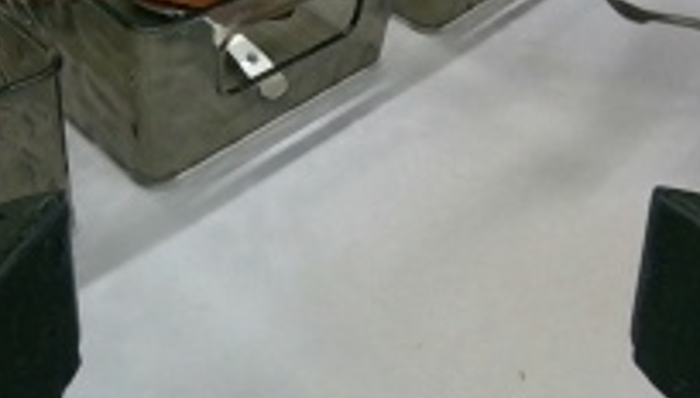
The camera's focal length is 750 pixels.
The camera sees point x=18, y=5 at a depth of 29.2 centimeters.
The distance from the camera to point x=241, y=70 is 29.2 centimeters.
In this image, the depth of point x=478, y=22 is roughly 42.3 centimeters.
